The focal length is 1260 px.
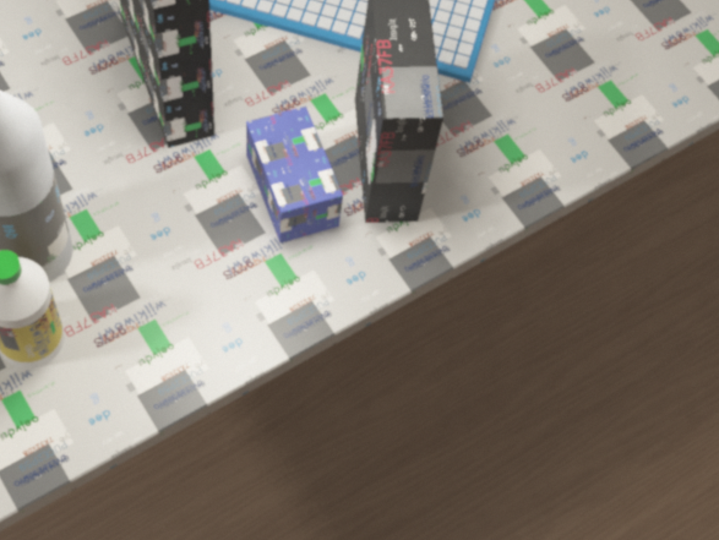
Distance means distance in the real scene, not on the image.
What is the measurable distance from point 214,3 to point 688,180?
3.401 ft

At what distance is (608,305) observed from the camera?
82.08 inches

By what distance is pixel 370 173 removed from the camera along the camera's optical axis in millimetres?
1344

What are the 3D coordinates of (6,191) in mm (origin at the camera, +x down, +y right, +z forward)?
(-73, -328, 1169)

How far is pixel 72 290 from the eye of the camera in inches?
53.01

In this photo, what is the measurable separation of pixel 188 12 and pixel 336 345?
2.855 feet

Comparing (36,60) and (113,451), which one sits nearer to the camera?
(113,451)

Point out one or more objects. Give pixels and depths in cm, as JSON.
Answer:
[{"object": "keyboard", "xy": [344, 14], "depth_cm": 152.4}, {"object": "box", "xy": [293, 174], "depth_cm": 135.3}, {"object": "bottle", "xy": [20, 310], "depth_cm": 119.6}]

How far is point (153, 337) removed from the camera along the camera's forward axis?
4.362 ft

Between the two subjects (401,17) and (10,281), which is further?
(401,17)

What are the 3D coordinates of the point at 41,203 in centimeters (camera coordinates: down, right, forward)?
(-6.4, -30.9, 121.9)

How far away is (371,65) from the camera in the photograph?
4.285 ft

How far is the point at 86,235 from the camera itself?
1.378 metres

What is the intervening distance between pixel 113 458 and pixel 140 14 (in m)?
0.465

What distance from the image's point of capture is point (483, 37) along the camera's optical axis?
1530 mm

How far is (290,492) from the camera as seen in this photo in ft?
6.222

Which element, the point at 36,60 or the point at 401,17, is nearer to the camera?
the point at 401,17

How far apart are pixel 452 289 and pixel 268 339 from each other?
0.779m
